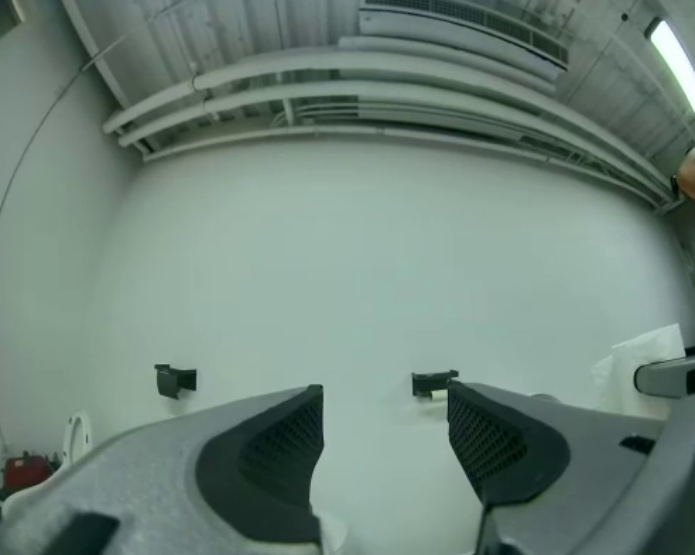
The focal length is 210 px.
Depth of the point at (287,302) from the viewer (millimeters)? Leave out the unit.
958
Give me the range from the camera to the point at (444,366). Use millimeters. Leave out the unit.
820
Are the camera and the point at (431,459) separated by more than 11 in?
Yes
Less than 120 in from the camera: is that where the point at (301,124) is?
Yes
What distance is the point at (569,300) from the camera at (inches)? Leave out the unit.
34.5
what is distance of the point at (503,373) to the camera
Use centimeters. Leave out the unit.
78.6
